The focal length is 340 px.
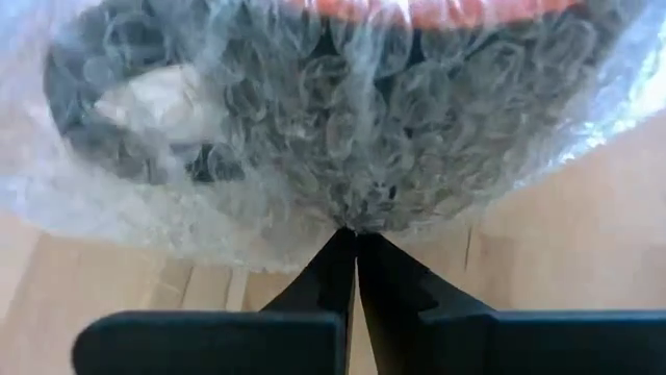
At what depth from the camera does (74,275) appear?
0.446 feet

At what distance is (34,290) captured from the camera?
13.4cm

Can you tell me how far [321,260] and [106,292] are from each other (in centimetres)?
10.6

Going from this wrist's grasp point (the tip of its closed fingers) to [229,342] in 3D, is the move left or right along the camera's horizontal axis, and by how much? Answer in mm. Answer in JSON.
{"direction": "left", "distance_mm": 21}

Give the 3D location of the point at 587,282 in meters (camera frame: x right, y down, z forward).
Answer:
(0.098, 0.036, 0.128)

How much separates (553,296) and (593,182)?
53 millimetres

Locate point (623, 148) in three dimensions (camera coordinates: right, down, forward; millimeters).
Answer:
(129, -18, 147)

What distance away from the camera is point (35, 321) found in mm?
130

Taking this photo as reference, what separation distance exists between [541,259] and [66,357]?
18.5 centimetres

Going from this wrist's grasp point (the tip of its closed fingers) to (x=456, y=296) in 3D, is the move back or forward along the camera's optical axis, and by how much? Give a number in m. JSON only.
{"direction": "back", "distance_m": 0.045}

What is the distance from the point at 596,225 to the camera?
0.444 feet

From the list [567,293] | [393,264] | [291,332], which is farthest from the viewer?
[567,293]

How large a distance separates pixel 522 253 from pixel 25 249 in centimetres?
20.5

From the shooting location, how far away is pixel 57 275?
136mm

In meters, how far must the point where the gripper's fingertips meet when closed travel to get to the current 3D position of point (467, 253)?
0.050

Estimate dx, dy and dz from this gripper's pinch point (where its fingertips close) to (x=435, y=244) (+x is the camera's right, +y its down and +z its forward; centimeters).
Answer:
(3.1, 0.4, 2.5)

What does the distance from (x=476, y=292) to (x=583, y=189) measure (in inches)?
2.59

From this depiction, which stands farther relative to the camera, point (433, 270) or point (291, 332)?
point (433, 270)

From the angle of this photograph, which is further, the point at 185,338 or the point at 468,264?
the point at 468,264

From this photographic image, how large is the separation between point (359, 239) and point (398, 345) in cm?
3.5

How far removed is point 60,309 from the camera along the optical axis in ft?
0.431

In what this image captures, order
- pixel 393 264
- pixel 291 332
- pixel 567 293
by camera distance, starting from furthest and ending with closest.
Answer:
pixel 567 293, pixel 393 264, pixel 291 332

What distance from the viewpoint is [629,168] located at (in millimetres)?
143

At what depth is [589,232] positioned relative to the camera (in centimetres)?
13.4

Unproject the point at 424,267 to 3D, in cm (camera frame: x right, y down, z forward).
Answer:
(2.1, 1.8, 7.7)

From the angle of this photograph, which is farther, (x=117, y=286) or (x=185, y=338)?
(x=117, y=286)

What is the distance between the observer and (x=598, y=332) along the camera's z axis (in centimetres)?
3.5
